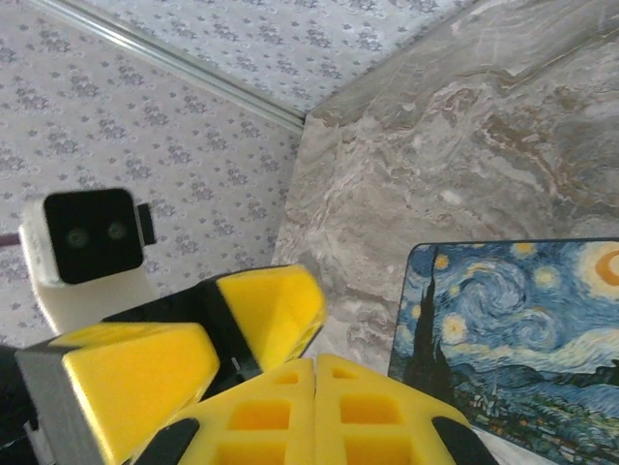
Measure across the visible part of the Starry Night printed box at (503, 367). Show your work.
True span ~ 12.7 cm
Edges: (503, 242), (503, 438)
Span in pixels = 438 - 242 = 196 px
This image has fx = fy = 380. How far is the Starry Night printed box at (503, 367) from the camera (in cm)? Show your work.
Depth = focal length * true span / span in pixels = 380 * 12.7 / 196 = 24.6 cm
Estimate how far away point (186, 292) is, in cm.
19.8
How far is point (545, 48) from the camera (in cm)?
37.0
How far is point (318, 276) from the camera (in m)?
0.61
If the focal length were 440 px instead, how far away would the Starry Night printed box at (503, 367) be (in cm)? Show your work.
Depth = focal length * true span / span in pixels = 440 * 12.7 / 196 = 28.5 cm
